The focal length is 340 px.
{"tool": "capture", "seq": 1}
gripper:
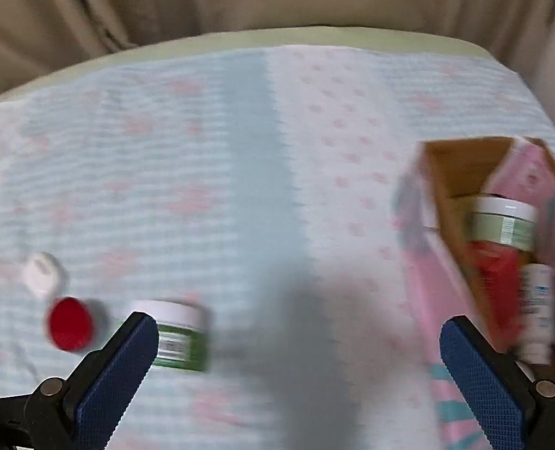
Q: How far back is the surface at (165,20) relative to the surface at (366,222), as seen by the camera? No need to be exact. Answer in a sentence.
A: My estimate is 25cm.
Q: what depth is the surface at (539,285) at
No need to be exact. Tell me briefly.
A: About 26cm.
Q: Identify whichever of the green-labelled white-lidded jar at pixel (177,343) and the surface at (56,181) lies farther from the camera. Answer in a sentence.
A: That's the surface at (56,181).
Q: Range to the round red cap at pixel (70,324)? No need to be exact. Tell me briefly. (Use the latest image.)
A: 27cm.
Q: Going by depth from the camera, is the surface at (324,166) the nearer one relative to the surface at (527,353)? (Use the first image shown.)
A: No
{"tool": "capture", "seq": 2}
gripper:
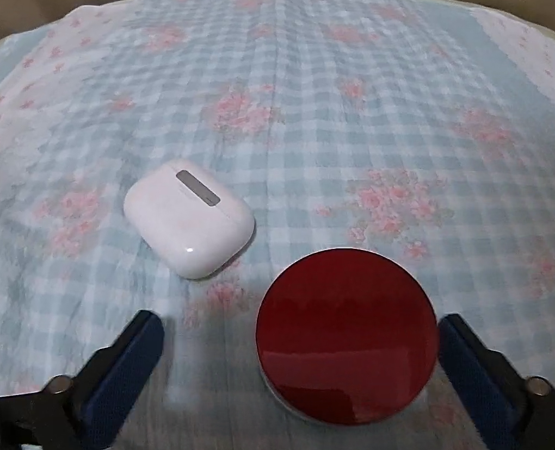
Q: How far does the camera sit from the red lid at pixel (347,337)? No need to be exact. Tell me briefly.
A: Somewhere near 9cm.
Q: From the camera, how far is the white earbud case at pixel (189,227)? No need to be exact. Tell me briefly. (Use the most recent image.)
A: Close to 13cm.
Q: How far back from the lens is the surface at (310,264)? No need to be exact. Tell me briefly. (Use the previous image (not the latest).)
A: Close to 34cm.
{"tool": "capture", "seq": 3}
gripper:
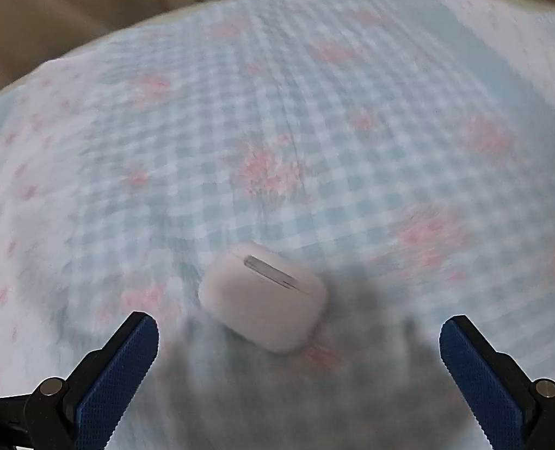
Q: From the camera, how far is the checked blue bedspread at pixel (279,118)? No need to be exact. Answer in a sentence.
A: It's 24cm away.
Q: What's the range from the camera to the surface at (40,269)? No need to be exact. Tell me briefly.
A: Looks like 18cm.
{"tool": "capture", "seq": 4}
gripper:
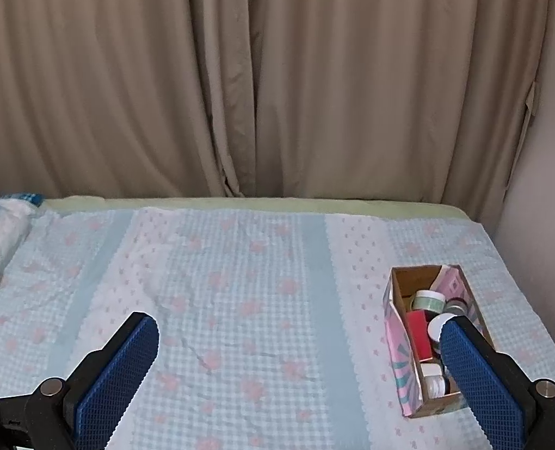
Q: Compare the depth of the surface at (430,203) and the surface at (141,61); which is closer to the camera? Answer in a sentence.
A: That's the surface at (141,61).
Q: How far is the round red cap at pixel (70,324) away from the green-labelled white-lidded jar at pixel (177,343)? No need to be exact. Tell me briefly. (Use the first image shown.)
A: Best guess: 12cm.
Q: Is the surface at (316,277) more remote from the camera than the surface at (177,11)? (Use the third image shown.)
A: No
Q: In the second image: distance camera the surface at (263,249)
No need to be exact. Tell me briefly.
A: Depth: 15cm.
